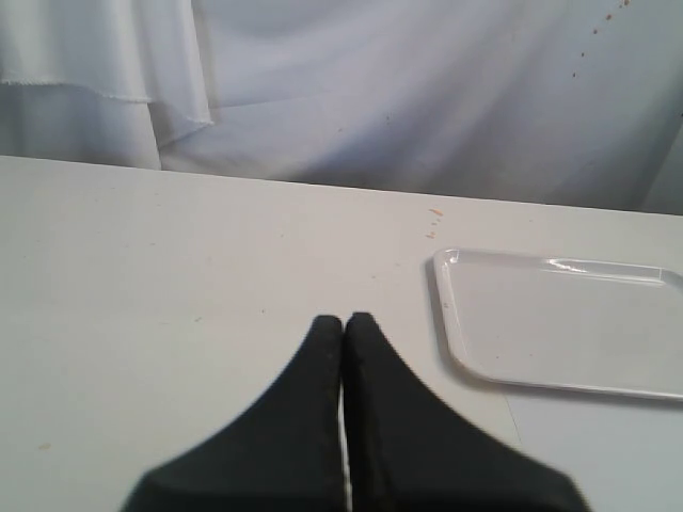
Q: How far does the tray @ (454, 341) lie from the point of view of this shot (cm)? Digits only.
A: 43.8
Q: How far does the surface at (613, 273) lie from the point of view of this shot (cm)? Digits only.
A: 56.5
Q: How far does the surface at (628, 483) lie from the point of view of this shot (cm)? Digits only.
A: 33.3
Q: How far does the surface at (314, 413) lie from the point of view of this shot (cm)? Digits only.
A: 7.5
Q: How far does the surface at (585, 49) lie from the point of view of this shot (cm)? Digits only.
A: 82.5
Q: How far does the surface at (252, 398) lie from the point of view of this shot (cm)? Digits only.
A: 37.7
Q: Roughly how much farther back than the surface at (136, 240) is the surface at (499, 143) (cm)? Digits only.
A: 33.0
